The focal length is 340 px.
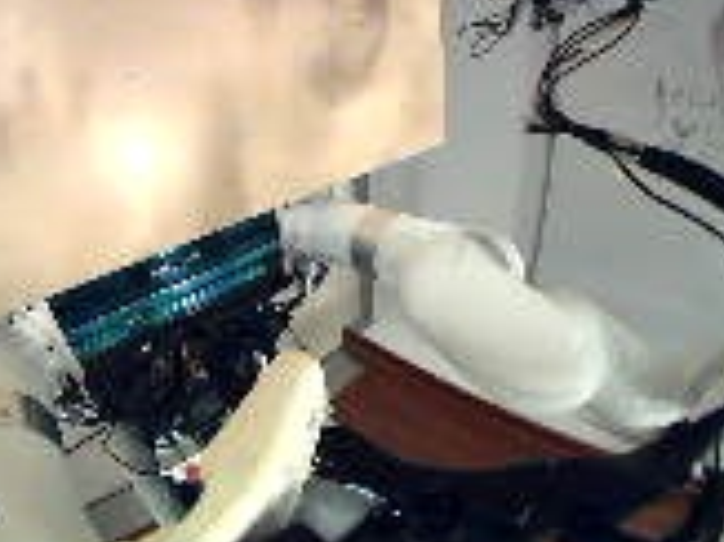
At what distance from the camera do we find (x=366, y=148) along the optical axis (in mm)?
519

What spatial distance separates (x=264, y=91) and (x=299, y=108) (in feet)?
0.194

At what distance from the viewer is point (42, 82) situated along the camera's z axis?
0.175m

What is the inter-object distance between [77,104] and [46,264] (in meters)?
0.153

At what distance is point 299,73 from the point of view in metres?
0.372

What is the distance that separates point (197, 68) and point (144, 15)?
0.078 meters

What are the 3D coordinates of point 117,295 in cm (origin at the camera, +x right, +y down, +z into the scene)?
(-29.1, 4.6, 35.3)

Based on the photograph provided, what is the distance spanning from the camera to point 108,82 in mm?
219

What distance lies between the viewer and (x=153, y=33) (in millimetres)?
227

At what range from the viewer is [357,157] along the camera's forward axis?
1.674 ft

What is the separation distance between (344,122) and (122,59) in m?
0.316

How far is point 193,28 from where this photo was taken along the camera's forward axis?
0.830 feet

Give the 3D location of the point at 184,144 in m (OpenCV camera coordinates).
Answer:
(-0.184, -0.123, 0.300)

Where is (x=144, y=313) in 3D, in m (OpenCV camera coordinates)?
(-0.271, 0.067, 0.383)

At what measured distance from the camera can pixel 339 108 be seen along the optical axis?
17.59 inches

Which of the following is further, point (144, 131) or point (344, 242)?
point (344, 242)

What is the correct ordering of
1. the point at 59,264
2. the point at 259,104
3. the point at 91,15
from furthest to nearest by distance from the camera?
the point at 259,104
the point at 59,264
the point at 91,15

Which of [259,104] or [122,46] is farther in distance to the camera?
[259,104]

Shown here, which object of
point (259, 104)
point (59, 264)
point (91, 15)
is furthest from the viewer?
point (259, 104)

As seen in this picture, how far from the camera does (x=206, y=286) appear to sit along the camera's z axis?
1.446 ft

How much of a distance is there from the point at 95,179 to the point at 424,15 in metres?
0.627

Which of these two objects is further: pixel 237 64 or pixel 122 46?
pixel 237 64

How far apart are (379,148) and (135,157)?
39.1 centimetres
